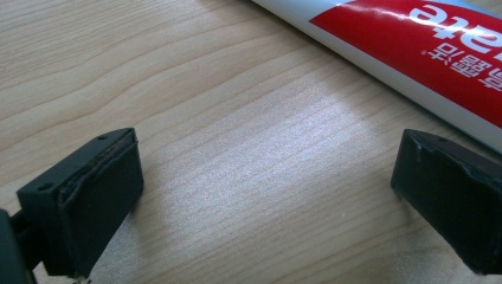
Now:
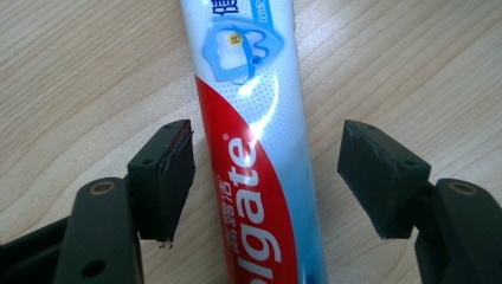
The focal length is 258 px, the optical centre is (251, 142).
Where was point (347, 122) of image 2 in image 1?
on the gripper
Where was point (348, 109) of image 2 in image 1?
hidden
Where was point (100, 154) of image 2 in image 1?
[176, 63]
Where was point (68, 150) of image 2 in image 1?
[146, 55]
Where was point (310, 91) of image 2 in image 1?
hidden
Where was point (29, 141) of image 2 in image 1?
[111, 43]
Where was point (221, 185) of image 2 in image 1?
moved
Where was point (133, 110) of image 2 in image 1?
[218, 33]
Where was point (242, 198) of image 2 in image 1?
moved
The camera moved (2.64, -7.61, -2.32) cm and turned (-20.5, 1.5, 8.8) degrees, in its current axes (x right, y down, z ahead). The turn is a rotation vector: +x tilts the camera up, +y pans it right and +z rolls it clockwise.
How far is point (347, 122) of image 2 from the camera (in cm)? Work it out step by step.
Match in image 1: it moves with the camera, so can't triangulate
Estimated depth ≈ 9.6 cm
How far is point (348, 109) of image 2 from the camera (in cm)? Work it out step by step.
Match in image 1: hidden, so can't triangulate
Estimated depth ≈ 12.4 cm
